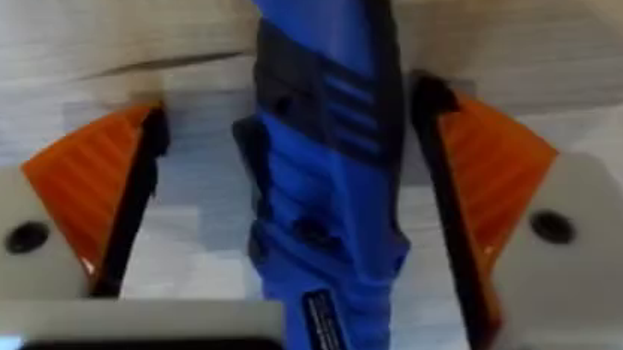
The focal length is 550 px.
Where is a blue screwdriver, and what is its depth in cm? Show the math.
Location: (321, 168)
Endpoints: (242, 155), (403, 148)
Apparent size = sqrt((403 - 242)^2 + (155 - 148)^2) = 161 px
Physical size ≈ 5.9 cm
Depth = focal length * physical size / apparent size = 550 * 5.9 / 161 = 20.2 cm
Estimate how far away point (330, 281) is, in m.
0.202
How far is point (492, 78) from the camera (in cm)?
22.0
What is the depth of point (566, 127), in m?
0.228
